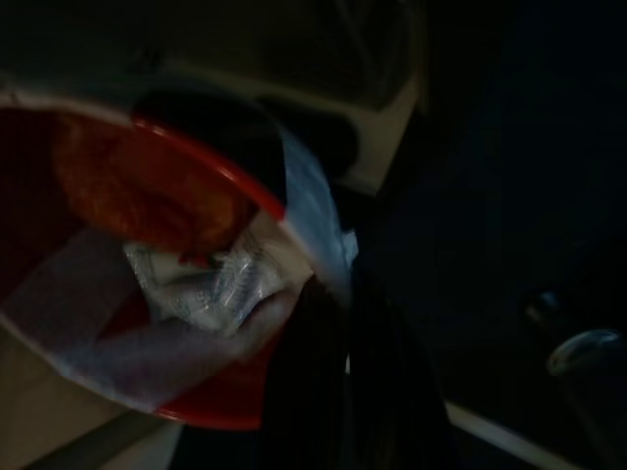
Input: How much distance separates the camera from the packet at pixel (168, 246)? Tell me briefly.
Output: The packet at pixel (168, 246) sits 134 millimeters from the camera.
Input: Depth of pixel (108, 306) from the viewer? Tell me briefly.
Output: From where the picture was taken, pixel (108, 306) is about 141 millimeters away.
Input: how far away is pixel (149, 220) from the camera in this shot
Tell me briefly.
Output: Pixel (149, 220) appears at a camera distance of 132 millimeters.
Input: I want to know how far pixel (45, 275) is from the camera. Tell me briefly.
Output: In camera coordinates, pixel (45, 275) has a depth of 131 millimeters.
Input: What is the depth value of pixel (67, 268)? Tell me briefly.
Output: Measured from the camera, pixel (67, 268) is 136 millimeters away.
